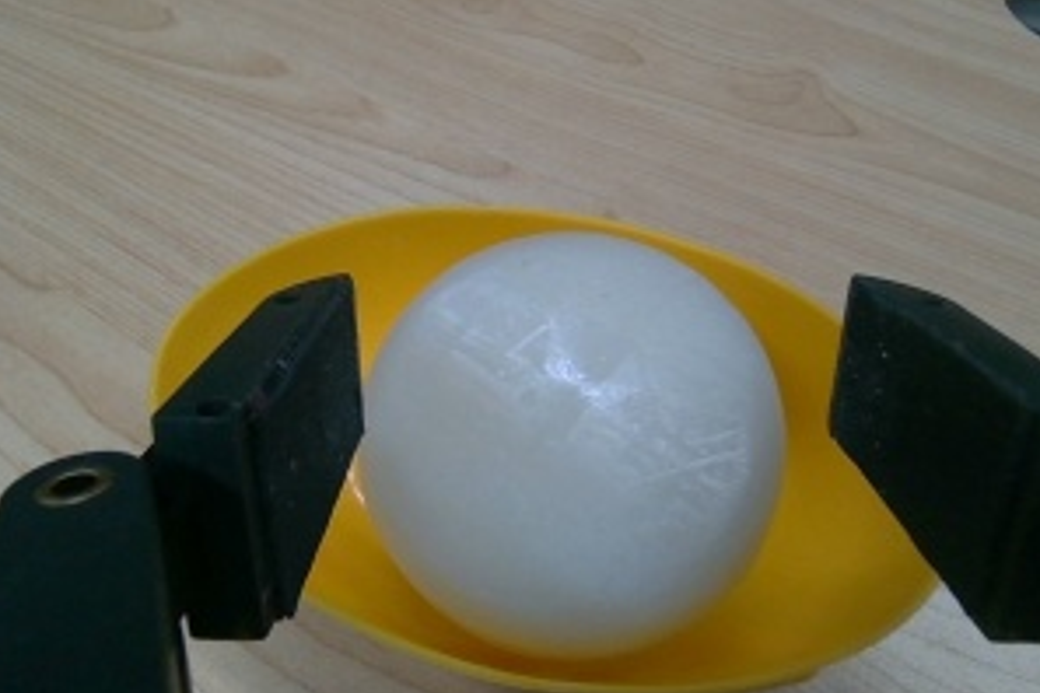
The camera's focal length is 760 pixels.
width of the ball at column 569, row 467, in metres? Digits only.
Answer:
0.064
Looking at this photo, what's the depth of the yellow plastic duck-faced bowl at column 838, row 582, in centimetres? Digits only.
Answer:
11.1
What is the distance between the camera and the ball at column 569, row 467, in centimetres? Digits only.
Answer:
10.5
